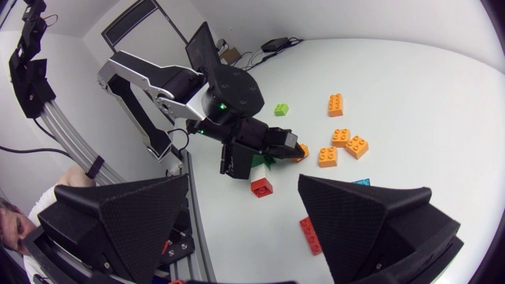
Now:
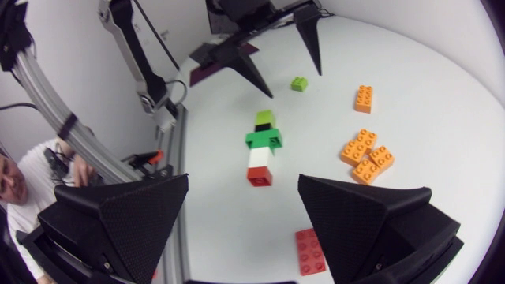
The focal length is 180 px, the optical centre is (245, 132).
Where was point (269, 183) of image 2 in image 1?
[270, 191]
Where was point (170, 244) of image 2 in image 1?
[195, 261]
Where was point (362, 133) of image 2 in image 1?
[336, 132]
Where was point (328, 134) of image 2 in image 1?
[311, 142]
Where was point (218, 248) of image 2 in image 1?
[238, 255]
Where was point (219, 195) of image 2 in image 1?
[231, 212]
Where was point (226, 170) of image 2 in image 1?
[234, 192]
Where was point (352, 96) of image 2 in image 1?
[325, 107]
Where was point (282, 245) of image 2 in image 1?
[292, 236]
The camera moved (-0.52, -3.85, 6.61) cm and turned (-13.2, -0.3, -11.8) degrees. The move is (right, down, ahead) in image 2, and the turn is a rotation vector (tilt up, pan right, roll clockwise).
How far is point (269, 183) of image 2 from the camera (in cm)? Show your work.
In image 1: (270, 191)
Lens distortion: small
Corrected for the turn = (270, 191) rotated by (13.2, 0.3, 11.8) degrees = (262, 152)
Parallax in y = 152 - 183 = -31 px
Pixels from centre = 152 - 132 = 20 px
Depth = (focal length · move down - pixels from centre · move ahead) / parallax = (180 · (-3.85) - 20 · 6.61) / (-31) = (-693 - 132.2) / (-31) = -825.2 / (-31) = 26.6 cm
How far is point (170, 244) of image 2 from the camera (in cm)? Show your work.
In image 1: (195, 261)
Lens distortion: too large to triangulate
Estimated depth ≈ 22.5 cm
